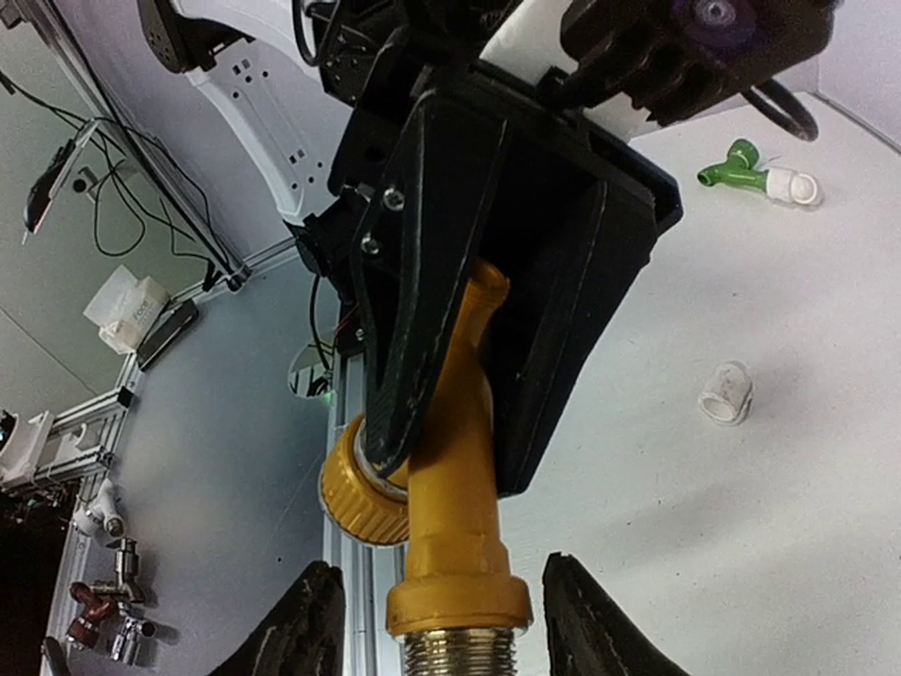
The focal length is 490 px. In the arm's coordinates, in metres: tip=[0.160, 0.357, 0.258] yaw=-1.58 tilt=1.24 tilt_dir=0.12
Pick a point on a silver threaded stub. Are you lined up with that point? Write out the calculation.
Silver threaded stub: pixel (442, 651)
Going straight down, the gripper lands at: (451, 581)
Error right in the picture ≈ 0.005 m
Error up in the picture ≈ -0.017 m
Picture right, in the arm's axes = (cos(yaw), sin(yaw)) = (cos(-1.58), sin(-1.58)) = (-0.009, -1.000)
Picture up, in the arm's axes = (-sin(yaw), cos(yaw)) = (1.000, -0.009)
Move = error right · picture right + error up · picture up = 0.005 · (-0.009, -1.000) + (-0.017) · (1.000, -0.009) = (-0.017, -0.005) m
Goal = tip + move = (0.160, 0.357) + (-0.017, -0.005) = (0.143, 0.352) m
Length of the move = √((-0.017)² + (-0.005)²) = 0.018 m
Lined up (within 0.02 m)? 0.018 < 0.02, so yes
